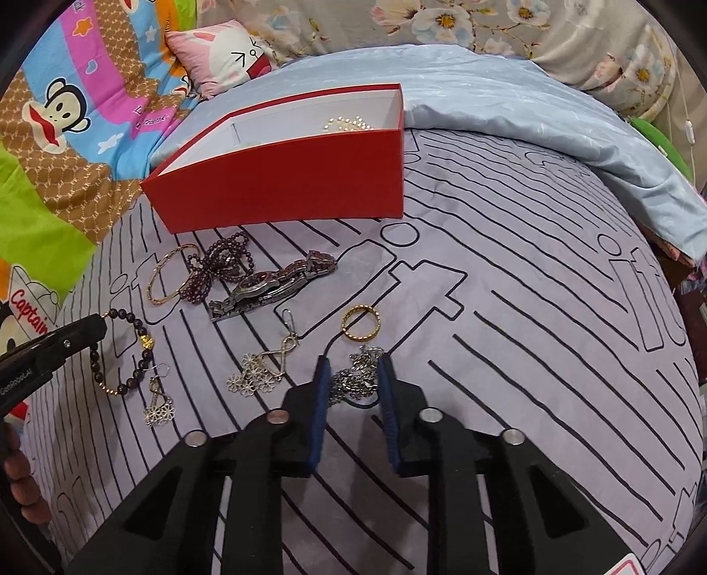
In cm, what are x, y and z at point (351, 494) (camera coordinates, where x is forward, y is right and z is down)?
(9.4, -0.1, 8.3)

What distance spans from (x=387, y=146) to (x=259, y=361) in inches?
5.48

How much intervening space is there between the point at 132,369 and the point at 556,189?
1.250 feet

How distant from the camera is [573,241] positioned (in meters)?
0.152

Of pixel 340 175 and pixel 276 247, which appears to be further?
pixel 276 247

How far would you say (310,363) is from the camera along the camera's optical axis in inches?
5.24

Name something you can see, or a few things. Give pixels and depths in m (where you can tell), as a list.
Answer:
- silver chain (356,381)
- lilac striped sheet (530,331): 0.122 m
- gold ring (359,322)

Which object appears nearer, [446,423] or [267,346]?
[446,423]

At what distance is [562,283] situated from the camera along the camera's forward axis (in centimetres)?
13.3

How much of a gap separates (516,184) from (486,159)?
49 mm

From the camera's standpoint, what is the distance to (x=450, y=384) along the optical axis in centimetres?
11.6

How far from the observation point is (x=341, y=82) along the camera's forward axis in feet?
1.286

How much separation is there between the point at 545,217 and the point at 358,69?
23.61 inches

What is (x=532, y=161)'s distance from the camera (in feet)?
0.727

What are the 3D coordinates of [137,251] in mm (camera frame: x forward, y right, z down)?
(220, -230, -49)

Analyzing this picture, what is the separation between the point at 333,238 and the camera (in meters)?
0.181

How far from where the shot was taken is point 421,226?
17.6 centimetres

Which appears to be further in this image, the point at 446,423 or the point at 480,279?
the point at 480,279
